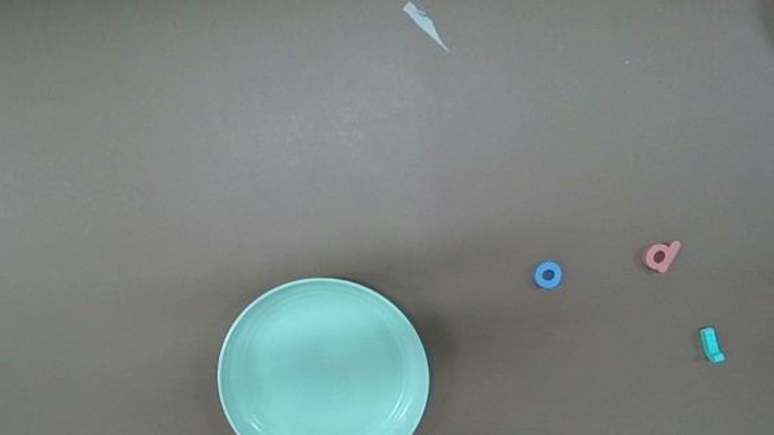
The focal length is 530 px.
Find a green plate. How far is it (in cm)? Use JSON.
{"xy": [325, 370], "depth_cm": 51.2}
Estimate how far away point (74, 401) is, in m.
0.53
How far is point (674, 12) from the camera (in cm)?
45.7
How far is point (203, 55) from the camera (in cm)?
47.4
